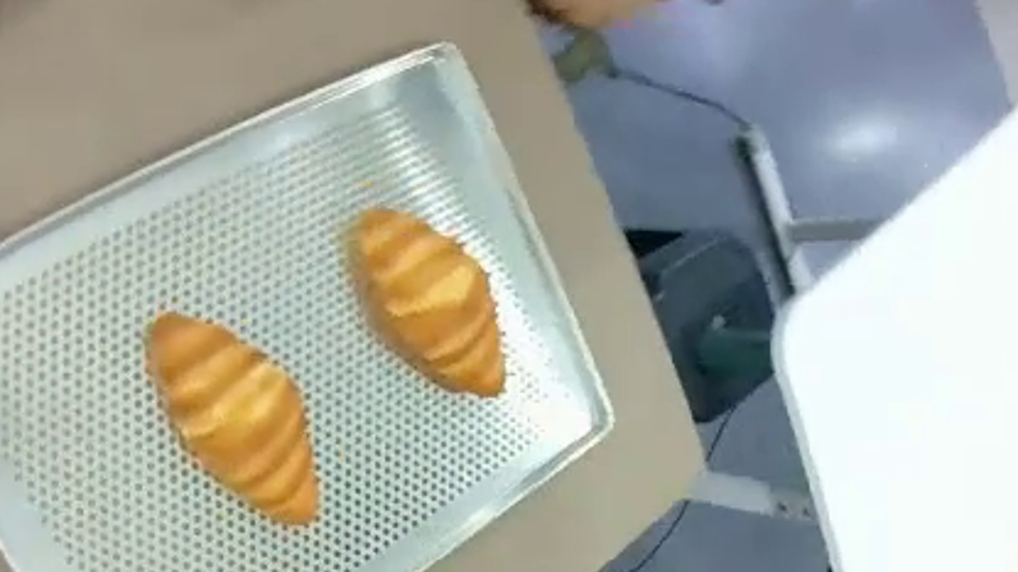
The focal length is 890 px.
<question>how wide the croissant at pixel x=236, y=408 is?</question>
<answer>My estimate is 6.9 cm.</answer>
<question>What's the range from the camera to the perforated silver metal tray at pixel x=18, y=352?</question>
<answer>It's roughly 45.3 cm from the lens.</answer>
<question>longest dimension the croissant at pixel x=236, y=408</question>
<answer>Roughly 13.9 cm.</answer>
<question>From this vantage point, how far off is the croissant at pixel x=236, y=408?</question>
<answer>That's 47.7 cm.</answer>
